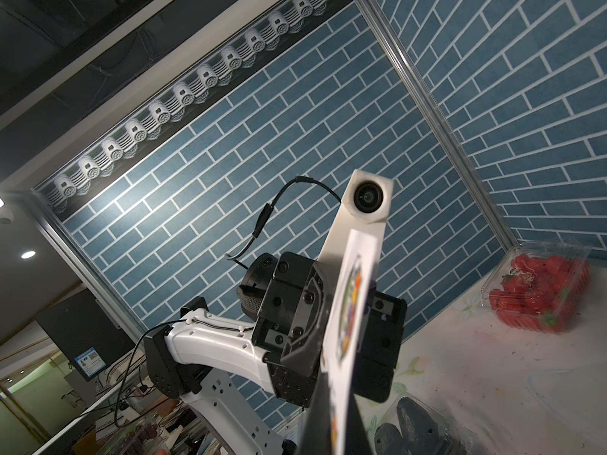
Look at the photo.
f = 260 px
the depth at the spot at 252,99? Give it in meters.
About 0.737 meters from the camera.

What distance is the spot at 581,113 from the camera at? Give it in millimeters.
Its depth is about 396 millimeters.

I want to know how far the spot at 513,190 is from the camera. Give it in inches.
It's roughly 24.1 inches from the lens.

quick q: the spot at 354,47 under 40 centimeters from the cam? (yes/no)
no

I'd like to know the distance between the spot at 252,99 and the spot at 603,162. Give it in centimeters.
It comes to 77.5 centimeters.

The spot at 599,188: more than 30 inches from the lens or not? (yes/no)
no

